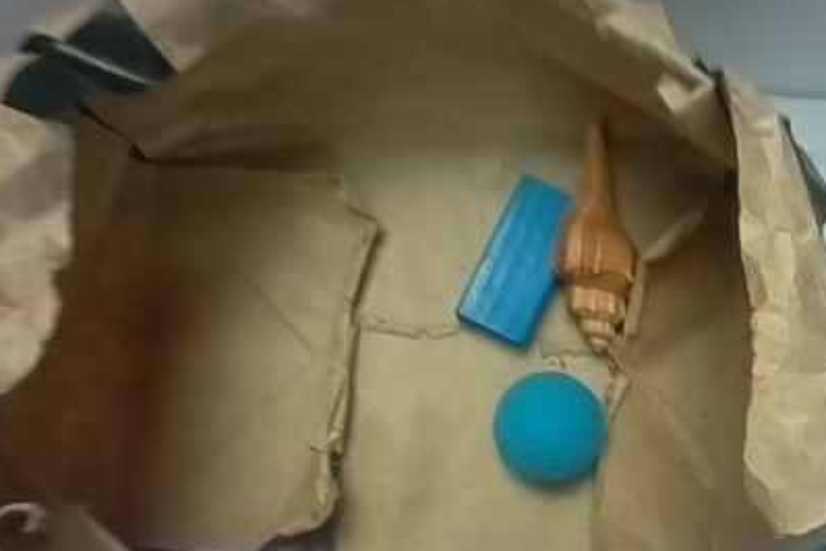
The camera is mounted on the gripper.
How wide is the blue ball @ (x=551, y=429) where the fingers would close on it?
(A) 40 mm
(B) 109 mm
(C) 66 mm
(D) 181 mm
(A) 40 mm

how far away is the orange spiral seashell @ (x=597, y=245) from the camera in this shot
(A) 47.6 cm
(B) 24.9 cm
(B) 24.9 cm

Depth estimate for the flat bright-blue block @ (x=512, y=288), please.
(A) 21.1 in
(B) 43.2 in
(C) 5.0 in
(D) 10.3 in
(D) 10.3 in

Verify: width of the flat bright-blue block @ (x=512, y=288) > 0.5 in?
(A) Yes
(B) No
(A) Yes

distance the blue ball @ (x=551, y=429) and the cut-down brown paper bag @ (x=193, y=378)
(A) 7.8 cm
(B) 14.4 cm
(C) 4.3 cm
(B) 14.4 cm

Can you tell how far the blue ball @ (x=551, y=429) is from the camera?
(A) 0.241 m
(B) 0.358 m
(A) 0.241 m

